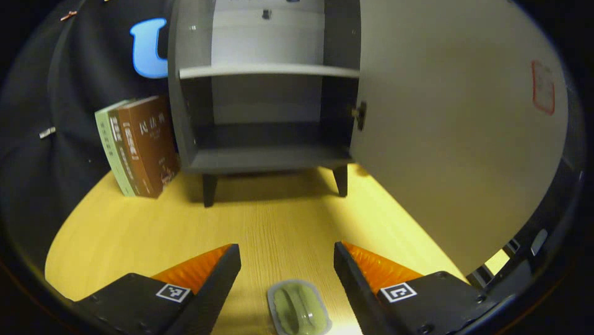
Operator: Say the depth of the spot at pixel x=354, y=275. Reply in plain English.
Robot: The estimated depth of the spot at pixel x=354, y=275 from the camera is 9.8 centimeters.
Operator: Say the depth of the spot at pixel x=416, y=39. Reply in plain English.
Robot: The estimated depth of the spot at pixel x=416, y=39 from the camera is 17.8 centimeters.
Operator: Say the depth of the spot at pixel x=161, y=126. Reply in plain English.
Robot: The estimated depth of the spot at pixel x=161, y=126 from the camera is 43.5 centimeters.
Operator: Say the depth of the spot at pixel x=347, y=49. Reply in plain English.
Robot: The estimated depth of the spot at pixel x=347, y=49 from the camera is 38.9 centimeters.
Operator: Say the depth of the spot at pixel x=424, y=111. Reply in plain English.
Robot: The estimated depth of the spot at pixel x=424, y=111 from the camera is 21.1 centimeters.
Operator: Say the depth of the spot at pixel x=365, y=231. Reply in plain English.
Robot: The estimated depth of the spot at pixel x=365, y=231 from the camera is 38.6 centimeters.
